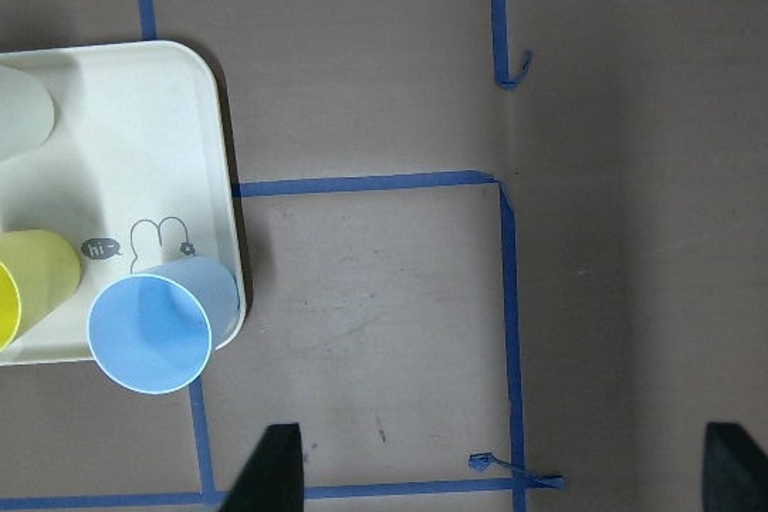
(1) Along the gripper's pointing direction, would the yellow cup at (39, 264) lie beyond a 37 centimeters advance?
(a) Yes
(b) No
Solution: (b) No
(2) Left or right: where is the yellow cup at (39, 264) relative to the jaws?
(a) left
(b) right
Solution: (a) left
